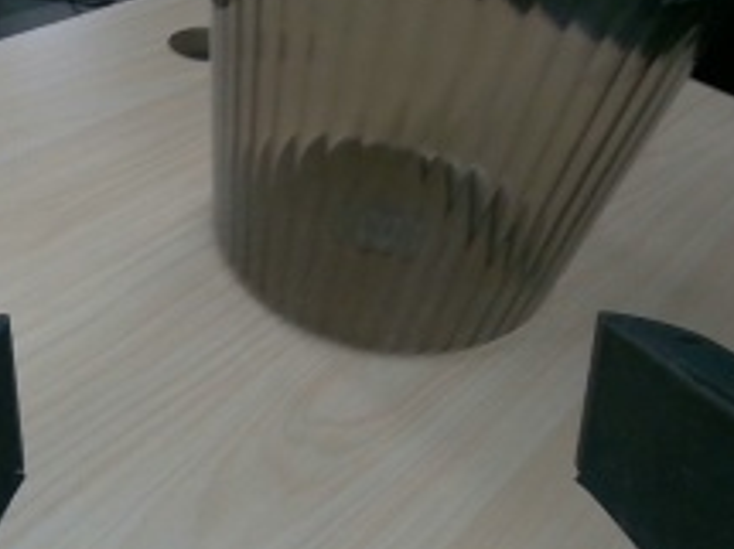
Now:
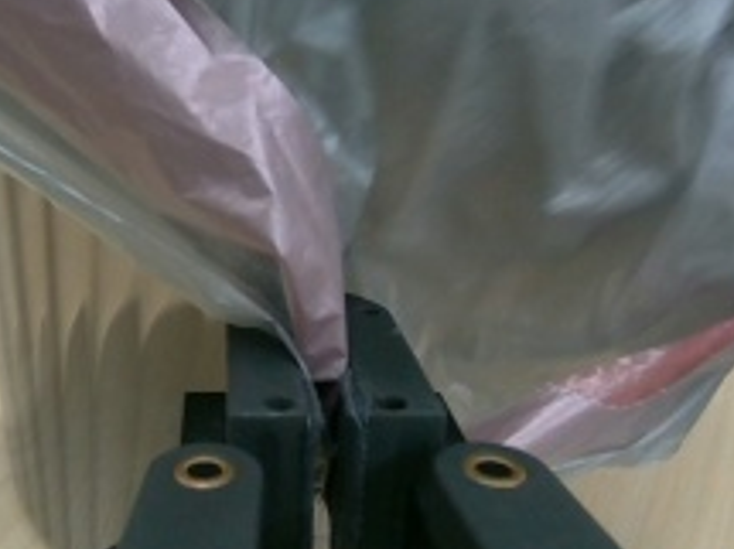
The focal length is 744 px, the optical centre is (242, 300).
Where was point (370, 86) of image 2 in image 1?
out of view
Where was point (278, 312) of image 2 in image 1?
out of view
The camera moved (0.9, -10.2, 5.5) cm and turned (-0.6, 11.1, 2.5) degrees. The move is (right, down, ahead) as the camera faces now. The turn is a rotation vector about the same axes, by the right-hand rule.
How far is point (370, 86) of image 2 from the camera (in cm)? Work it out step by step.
Match in image 1: out of view, so can't triangulate
Depth ≈ 11.8 cm
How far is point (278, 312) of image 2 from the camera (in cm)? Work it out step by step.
Match in image 1: out of view, so can't triangulate
Depth ≈ 9.5 cm
